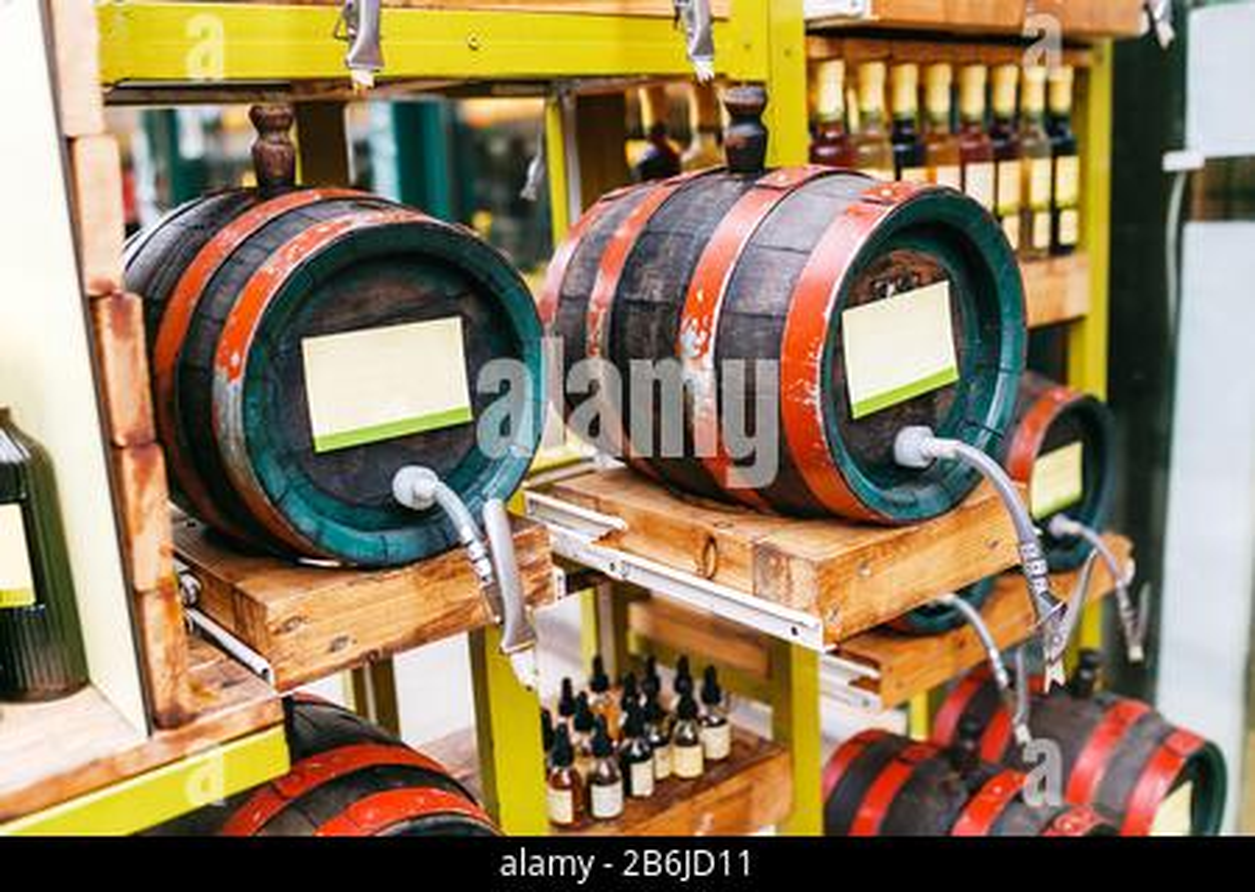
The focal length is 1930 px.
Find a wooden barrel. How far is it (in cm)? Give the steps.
Position in the image: (787, 319)
Edges: (553, 268), (1016, 380)
Span in pixels = √((1016 - 553)² + (380 - 268)²) = 476 px
Physical span ≈ 43.5 cm
Distance = focal length · physical span / span in pixels = 1930 · 43.5 / 476 = 176.4 cm
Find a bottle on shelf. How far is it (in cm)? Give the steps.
Position in the image: (1036, 168)
Edges: (1036, 65), (1038, 257)
Span in pixels = √((1038 - 1036)² + (257 - 65)²) = 192 px
Physical span ≈ 23.4 cm
Distance = focal length · physical span / span in pixels = 1930 · 23.4 / 192 = 235.2 cm
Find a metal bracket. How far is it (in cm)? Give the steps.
Position in the image: (659, 575)
Edges: (525, 508), (824, 648)
Span in pixels = √((824 - 525)² + (648 - 508)²) = 330 px
Physical span ≈ 31.7 cm
Distance = focal length · physical span / span in pixels = 1930 · 31.7 / 330 = 185.4 cm
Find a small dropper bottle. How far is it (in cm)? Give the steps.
Position in the image: (603, 776)
Edges: (601, 717), (606, 818)
Span in pixels = √((606 - 601)² + (818 - 717)²) = 101 px
Physical span ≈ 11.1 cm
Distance = focal length · physical span / span in pixels = 1930 · 11.1 / 101 = 212.1 cm
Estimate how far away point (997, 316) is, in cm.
185.9
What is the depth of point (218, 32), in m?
1.619
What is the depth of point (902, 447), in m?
1.785
